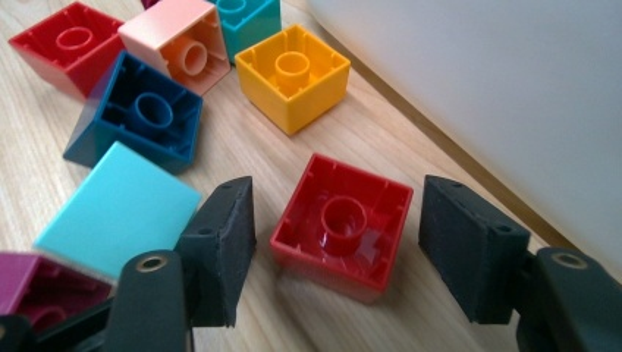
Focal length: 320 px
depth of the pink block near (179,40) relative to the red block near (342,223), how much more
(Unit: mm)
21 millimetres.
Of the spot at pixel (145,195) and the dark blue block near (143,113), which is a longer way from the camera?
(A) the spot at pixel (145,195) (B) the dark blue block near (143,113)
B
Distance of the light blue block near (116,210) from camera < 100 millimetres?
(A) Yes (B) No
A
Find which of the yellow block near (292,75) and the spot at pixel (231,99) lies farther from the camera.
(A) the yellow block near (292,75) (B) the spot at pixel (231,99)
B
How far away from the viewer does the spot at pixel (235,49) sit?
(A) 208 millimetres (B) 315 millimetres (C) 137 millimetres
C
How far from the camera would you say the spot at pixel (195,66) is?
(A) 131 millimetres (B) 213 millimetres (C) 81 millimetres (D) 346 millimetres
A
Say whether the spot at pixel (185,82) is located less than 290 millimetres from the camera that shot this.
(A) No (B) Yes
B
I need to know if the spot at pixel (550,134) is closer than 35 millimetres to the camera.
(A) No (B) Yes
A
